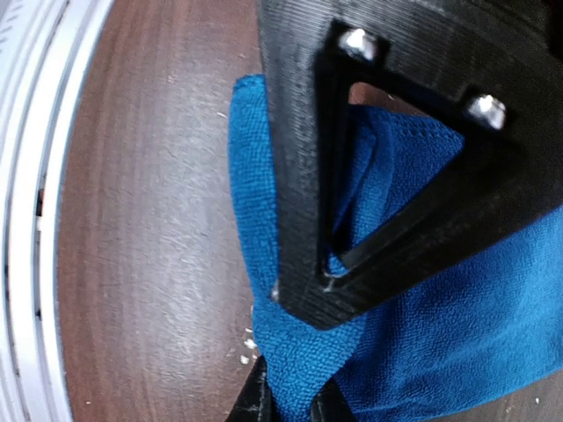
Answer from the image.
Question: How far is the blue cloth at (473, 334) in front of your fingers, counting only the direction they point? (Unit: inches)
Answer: Around 0.4 in

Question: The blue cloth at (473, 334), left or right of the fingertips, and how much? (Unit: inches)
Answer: 3.1 in to the right

